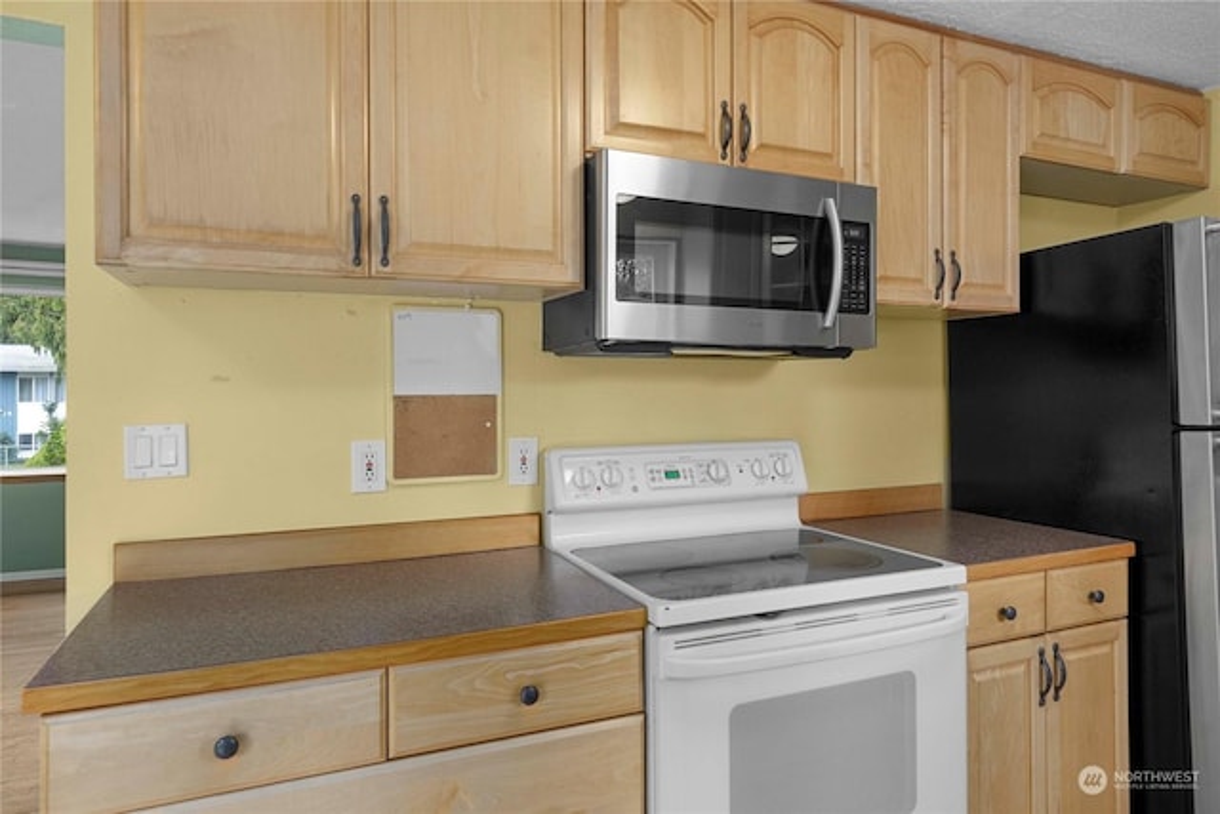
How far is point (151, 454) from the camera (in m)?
1.53
